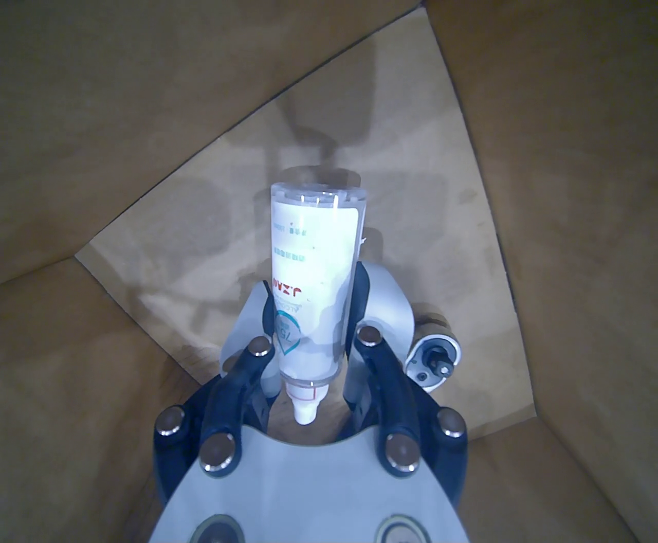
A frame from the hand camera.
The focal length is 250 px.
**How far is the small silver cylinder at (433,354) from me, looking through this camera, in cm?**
14.7

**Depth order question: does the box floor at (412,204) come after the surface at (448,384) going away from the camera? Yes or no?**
No

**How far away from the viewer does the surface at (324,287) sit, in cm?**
10.1

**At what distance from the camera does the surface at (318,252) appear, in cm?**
9.9

